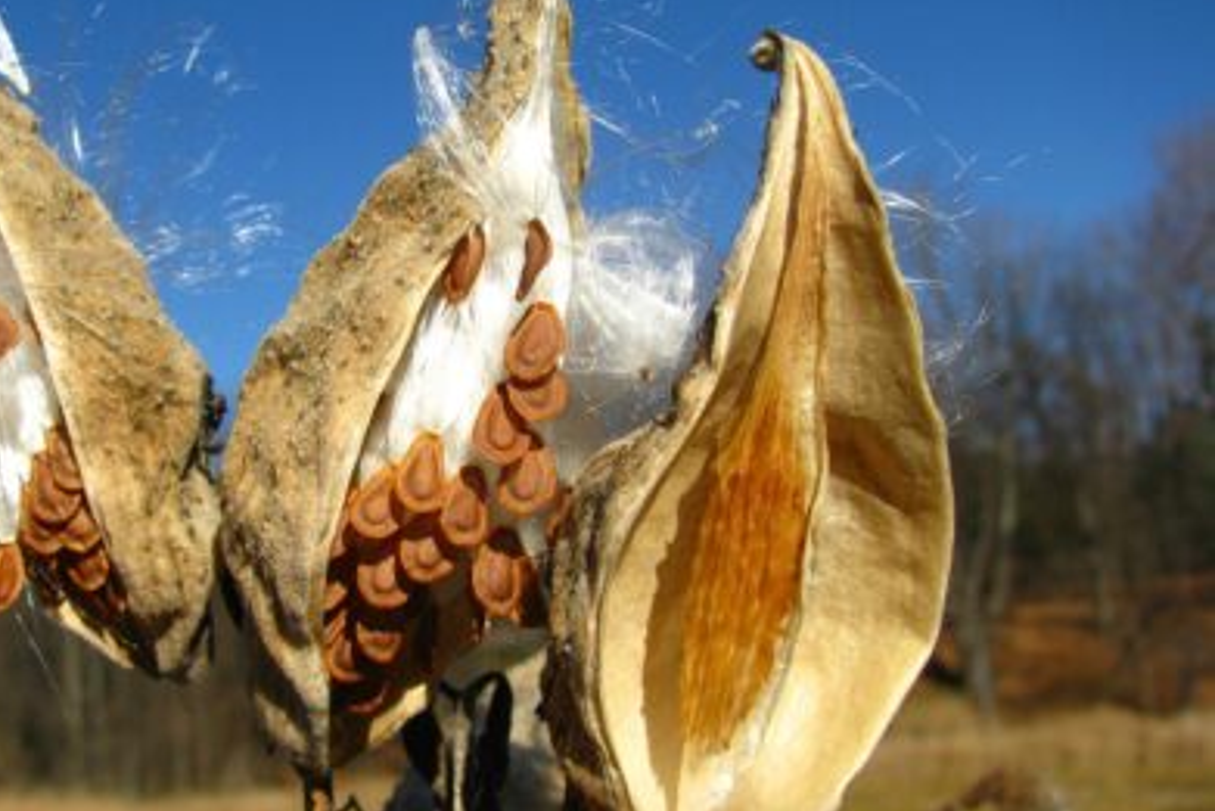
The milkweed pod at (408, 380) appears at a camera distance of 27 cm.
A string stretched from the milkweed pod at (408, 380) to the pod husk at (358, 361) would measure 1 cm.
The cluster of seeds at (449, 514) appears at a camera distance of 26 cm.
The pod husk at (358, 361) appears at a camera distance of 26 cm.
